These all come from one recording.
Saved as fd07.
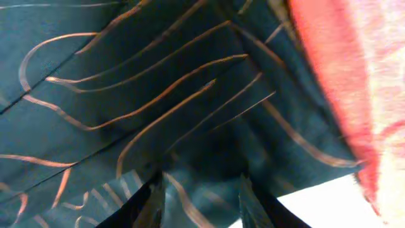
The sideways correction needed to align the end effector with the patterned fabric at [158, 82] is 1.7 centimetres to the left.
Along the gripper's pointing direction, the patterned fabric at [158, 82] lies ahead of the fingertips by 0.9 centimetres.
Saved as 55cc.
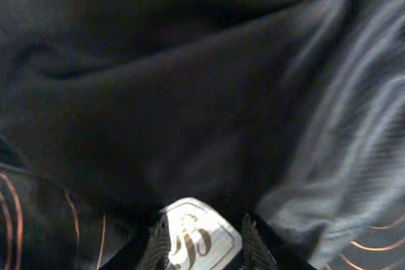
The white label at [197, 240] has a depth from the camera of 9.6 centimetres.
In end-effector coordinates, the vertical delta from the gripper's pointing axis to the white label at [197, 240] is 0.6 centimetres down.
